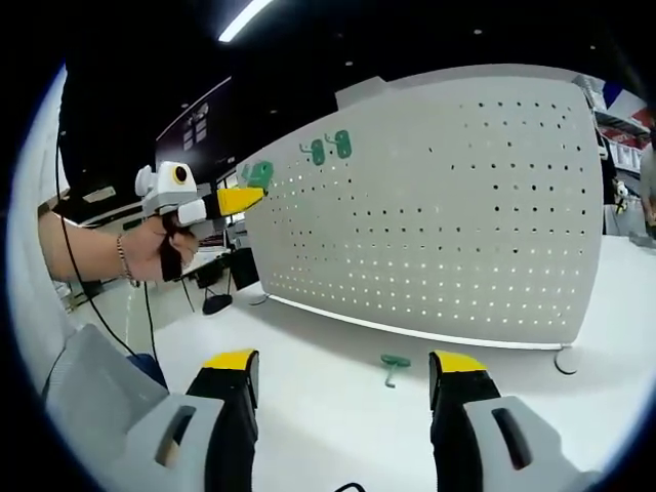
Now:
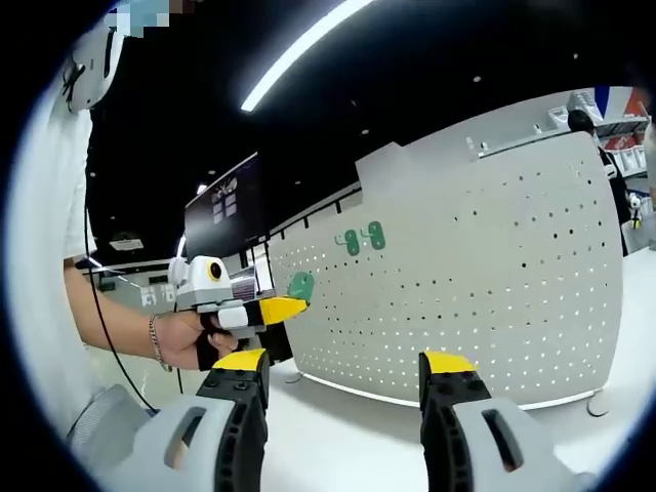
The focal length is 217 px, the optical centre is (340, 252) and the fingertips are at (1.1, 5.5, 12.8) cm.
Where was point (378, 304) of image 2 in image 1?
[343, 220]
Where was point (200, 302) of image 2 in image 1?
[163, 205]
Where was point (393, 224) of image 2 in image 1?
[361, 137]
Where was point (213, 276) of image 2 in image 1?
[178, 179]
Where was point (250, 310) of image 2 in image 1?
[209, 202]
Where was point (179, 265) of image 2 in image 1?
[146, 175]
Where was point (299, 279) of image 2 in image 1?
[259, 168]
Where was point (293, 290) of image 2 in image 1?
[251, 178]
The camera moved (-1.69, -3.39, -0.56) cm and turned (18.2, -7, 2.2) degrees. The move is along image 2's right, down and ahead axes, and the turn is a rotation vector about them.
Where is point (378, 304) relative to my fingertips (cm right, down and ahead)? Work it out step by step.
Match in image 1: (343, 220)
Lens distortion: too large to triangulate
Estimated depth ≈ 34.8 cm
Right of the camera ≈ 6.3 cm
Down from the camera ≈ 8.7 cm
Offset = (right, down, depth) − fingertips = (6.3, 8.7, 34.8) − (1.1, 5.5, 12.8) = (5.2, 3.2, 22.0) cm
Is that point where the fingertips would close? no
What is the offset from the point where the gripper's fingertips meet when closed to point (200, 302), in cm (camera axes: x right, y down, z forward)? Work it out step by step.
Match in image 1: (163, 205)
Lens distortion: too large to triangulate
Estimated depth ≈ 21.4 cm
Right of the camera ≈ -16.7 cm
Down from the camera ≈ 6.0 cm
Offset = (right, down, depth) − fingertips = (-16.7, 6.0, 21.4) − (1.1, 5.5, 12.8) = (-17.8, 0.5, 8.6) cm
Is that point where the fingertips would close? no
